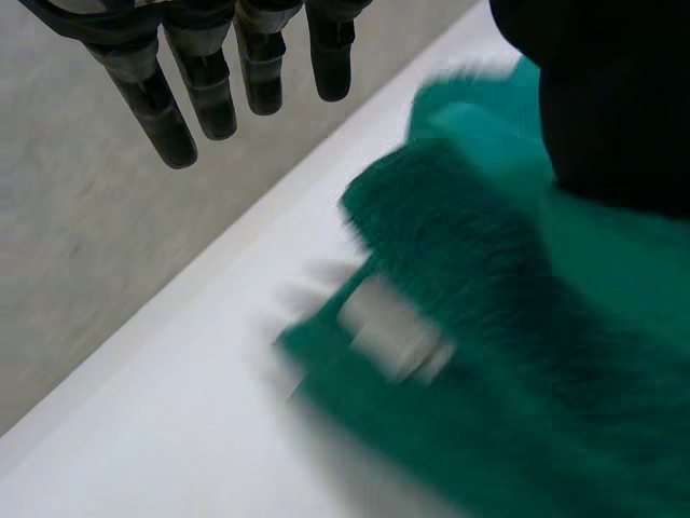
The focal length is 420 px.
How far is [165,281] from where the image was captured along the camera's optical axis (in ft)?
1.76

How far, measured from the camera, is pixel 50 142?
467 mm

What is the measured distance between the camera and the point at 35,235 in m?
0.47

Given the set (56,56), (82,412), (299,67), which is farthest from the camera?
(299,67)

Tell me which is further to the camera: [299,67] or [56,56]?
[299,67]

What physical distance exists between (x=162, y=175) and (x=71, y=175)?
0.317ft

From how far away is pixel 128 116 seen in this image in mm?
502

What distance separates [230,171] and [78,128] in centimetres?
17.6

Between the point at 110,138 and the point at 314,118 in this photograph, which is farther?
the point at 314,118

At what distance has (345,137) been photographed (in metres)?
0.55

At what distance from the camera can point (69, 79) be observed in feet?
1.54

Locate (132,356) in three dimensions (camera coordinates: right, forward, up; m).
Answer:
(-0.204, 0.400, -0.089)

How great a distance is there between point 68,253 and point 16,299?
2.80 inches

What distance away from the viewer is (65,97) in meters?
0.47

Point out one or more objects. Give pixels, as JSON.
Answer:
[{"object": "towel", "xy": [518, 357]}, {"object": "white label", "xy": [394, 336]}]

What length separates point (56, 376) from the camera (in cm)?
49.0

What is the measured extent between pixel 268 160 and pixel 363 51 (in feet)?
0.76

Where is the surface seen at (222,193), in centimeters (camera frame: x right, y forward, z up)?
(-16.5, 56.4, 9.2)
